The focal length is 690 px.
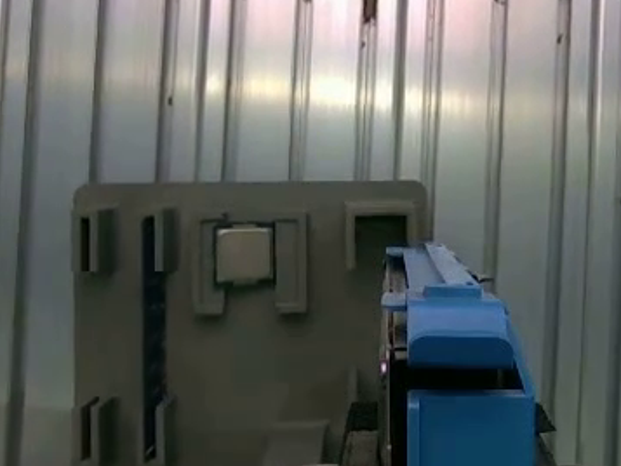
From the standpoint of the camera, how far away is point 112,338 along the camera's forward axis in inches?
16.78

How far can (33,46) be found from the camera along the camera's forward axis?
0.43m

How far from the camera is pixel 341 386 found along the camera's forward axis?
41.7 centimetres

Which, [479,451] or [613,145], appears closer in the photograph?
[479,451]

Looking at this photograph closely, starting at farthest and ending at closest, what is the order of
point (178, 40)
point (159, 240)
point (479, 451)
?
point (178, 40), point (159, 240), point (479, 451)

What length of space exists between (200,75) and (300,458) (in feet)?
0.75

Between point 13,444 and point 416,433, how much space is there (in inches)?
15.47

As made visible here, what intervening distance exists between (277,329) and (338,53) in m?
0.17

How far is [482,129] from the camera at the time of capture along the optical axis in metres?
0.41

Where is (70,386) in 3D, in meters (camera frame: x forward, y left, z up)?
(0.439, 0.141, -0.090)

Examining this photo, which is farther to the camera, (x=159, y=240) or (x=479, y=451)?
(x=159, y=240)

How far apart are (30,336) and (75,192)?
0.295 ft

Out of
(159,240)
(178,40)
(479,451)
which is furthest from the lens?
(178,40)

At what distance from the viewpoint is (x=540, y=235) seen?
411 mm

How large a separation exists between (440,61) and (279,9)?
0.10 m

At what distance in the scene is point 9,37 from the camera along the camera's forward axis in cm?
43.0

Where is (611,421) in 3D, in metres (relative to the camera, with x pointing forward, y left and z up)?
(0.416, -0.185, -0.116)

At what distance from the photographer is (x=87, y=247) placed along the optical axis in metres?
0.41

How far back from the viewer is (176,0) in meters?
0.42

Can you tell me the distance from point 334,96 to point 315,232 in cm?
8.3

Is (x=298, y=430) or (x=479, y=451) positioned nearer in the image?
(x=479, y=451)

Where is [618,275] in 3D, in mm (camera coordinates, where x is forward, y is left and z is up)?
(412, -190, -27)

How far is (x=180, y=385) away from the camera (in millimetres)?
426
